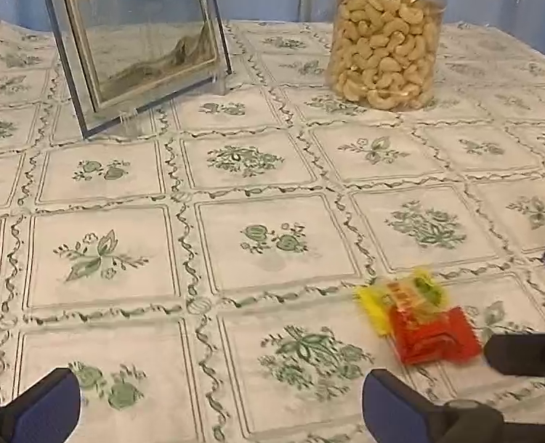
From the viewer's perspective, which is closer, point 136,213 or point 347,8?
point 136,213

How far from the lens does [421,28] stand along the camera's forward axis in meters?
0.439

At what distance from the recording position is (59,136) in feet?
1.296

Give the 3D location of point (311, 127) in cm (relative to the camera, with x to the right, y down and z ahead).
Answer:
(3.1, -7.5, 42.9)

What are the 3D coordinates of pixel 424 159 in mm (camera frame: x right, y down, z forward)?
(116, -48, 402)

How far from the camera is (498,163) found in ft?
1.345

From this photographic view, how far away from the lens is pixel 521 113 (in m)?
0.498

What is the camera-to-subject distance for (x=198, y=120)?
42.9cm

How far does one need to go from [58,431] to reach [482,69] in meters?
0.607

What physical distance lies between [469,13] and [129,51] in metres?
0.592

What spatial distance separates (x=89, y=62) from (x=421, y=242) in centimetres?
25.9

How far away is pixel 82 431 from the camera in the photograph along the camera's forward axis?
0.207 m

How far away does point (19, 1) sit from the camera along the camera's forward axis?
608 millimetres

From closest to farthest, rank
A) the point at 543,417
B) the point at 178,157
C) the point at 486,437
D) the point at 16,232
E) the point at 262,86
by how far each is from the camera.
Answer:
the point at 486,437, the point at 543,417, the point at 16,232, the point at 178,157, the point at 262,86

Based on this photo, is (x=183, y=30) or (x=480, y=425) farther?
(x=183, y=30)

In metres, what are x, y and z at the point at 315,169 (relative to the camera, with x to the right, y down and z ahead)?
(0.030, -0.036, 0.378)

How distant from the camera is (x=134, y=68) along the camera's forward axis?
40.0cm

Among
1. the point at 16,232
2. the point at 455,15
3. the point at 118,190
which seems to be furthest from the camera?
the point at 455,15

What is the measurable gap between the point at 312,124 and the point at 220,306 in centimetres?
20.9

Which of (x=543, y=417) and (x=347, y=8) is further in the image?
(x=347, y=8)

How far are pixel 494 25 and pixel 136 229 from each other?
2.340 ft

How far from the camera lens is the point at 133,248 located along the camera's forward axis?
301 millimetres

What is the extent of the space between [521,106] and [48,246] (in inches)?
18.32
